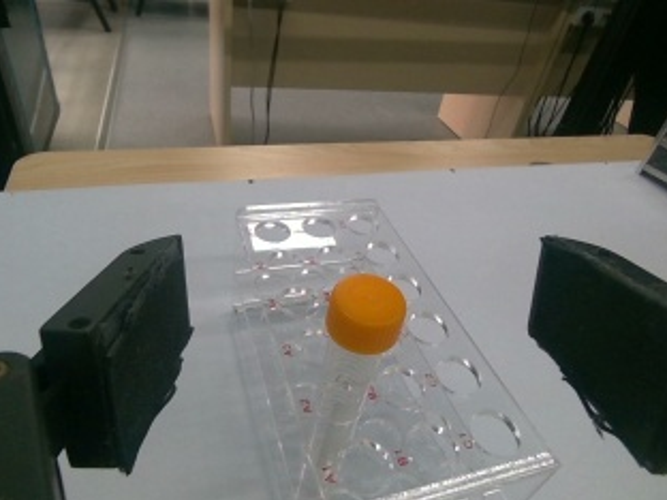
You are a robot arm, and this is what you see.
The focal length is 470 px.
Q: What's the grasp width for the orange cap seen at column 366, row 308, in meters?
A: Around 0.020 m, I'd say.
